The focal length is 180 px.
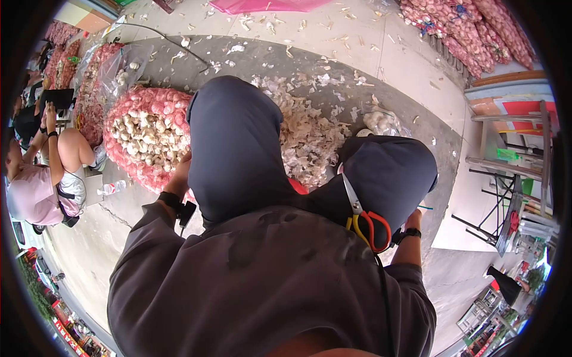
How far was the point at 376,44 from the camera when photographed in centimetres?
70.4

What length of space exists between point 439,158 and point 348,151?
27.21 inches

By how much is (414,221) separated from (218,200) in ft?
1.99

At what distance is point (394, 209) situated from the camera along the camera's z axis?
0.34 m

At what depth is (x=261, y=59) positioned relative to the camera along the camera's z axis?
736 millimetres

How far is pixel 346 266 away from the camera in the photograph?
209mm

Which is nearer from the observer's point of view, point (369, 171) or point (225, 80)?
point (225, 80)

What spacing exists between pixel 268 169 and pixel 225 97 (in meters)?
0.17

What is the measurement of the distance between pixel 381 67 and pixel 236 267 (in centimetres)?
103.6

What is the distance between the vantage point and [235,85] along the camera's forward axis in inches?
11.77

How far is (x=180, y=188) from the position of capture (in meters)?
0.41

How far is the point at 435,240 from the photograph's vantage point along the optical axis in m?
0.93

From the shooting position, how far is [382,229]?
1.114 feet

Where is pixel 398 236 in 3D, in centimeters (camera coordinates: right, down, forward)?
(35.7, 18.8, 48.0)

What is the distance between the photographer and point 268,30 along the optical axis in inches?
27.80

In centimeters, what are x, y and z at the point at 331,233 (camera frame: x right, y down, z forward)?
(6.9, 8.4, 25.9)

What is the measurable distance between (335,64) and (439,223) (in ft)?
3.93

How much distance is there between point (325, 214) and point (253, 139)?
230 mm

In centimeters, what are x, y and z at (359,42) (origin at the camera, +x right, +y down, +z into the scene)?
(38.9, -71.2, 70.8)
